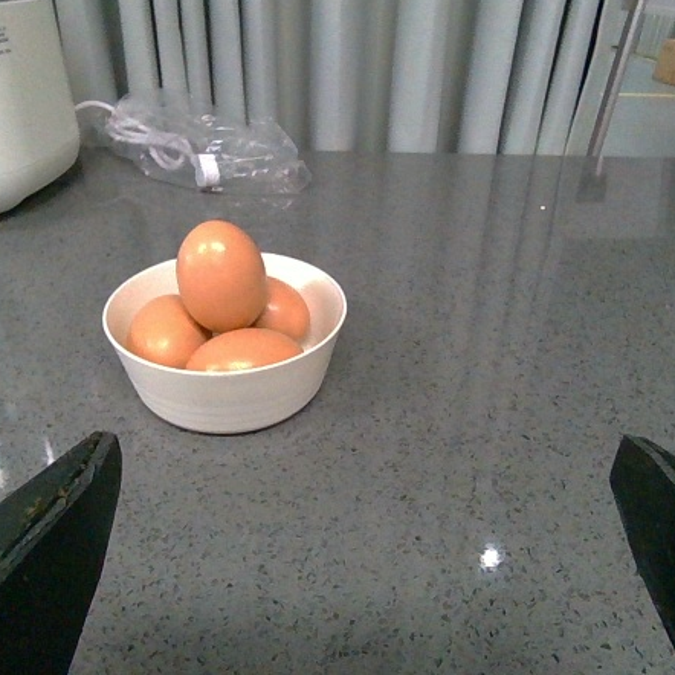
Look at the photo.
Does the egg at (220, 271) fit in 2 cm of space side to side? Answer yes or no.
no

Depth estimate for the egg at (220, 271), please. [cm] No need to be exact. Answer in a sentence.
From the viewpoint of this photo, the egg at (220, 271) is 28 cm away.

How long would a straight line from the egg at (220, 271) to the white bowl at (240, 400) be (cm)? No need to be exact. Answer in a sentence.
The white bowl at (240, 400) lies at a distance from the egg at (220, 271) of about 6 cm.

